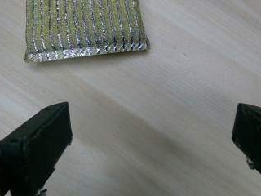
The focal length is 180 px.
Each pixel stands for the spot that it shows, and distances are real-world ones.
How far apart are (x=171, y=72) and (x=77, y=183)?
0.380ft

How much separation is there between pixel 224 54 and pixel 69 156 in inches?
6.01

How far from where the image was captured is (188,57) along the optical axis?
0.486ft

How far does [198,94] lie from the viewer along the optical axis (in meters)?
0.145

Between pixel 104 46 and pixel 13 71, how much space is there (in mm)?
78

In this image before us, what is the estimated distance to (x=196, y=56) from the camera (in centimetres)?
14.8

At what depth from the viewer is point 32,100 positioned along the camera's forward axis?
14.5 cm

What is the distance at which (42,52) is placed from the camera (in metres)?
0.138

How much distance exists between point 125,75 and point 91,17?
5.5 cm

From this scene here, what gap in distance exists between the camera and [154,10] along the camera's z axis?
0.153 metres

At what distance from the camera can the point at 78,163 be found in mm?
139

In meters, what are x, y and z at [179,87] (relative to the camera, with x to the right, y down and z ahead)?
(0.041, -0.009, 0.145)

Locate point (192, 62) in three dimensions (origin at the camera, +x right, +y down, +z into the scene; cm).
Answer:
(5.2, -3.0, 14.8)

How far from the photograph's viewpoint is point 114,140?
0.141 metres

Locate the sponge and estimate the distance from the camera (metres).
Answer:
(85, 28), 0.144 metres
